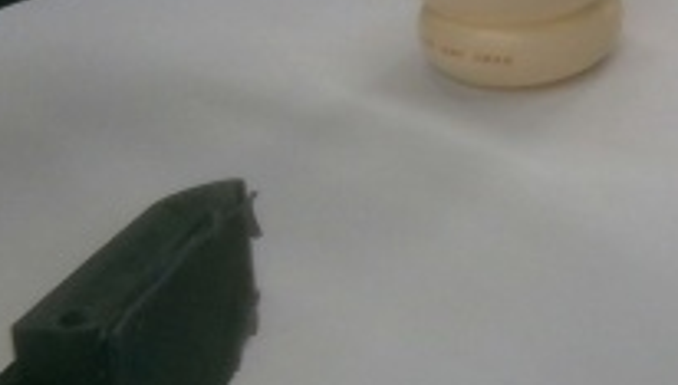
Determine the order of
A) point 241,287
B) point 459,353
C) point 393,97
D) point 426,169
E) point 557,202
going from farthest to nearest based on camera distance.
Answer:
point 393,97 → point 426,169 → point 557,202 → point 459,353 → point 241,287

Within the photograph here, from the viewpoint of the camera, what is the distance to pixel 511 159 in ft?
0.945

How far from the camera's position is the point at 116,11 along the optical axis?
0.527 meters

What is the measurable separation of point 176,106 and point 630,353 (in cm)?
27.0

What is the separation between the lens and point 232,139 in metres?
0.350

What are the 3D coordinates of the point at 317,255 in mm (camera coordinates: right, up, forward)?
(-7, -23, 267)

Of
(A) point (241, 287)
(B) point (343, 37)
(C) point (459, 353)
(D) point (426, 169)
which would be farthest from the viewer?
(B) point (343, 37)

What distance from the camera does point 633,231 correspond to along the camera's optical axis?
0.780ft

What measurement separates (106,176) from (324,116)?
0.331ft

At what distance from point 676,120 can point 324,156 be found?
0.503ft

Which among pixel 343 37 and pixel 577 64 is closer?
pixel 577 64

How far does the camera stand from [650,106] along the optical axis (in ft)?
0.975

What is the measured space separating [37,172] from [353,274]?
0.185 meters

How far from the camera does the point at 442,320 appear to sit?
0.227 m

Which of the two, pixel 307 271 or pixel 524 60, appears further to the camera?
pixel 524 60

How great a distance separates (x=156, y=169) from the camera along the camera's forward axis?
1.123 ft

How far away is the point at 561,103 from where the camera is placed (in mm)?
314

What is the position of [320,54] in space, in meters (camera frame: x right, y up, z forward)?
(-0.009, 0.078, 0.408)

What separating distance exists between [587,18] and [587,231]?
0.386ft

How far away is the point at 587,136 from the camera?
0.949 ft

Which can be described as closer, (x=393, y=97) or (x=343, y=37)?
(x=393, y=97)

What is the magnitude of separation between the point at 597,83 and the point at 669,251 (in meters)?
0.119

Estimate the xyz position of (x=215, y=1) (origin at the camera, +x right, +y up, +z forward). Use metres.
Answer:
(-0.082, 0.132, 0.510)
